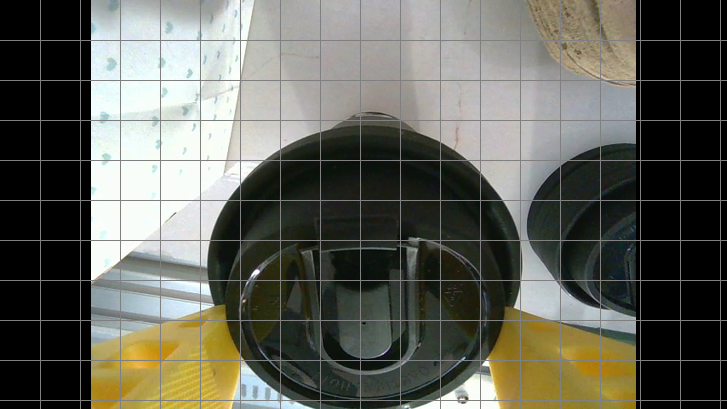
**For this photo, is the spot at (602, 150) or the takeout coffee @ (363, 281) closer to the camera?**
The takeout coffee @ (363, 281)

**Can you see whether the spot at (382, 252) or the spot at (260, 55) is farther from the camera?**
The spot at (260, 55)

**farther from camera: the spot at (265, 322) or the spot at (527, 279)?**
The spot at (527, 279)

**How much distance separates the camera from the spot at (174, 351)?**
6.8 cm

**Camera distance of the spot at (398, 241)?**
7.4 cm

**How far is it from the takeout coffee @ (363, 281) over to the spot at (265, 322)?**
2.8 cm

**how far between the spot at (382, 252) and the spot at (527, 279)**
19.2 cm

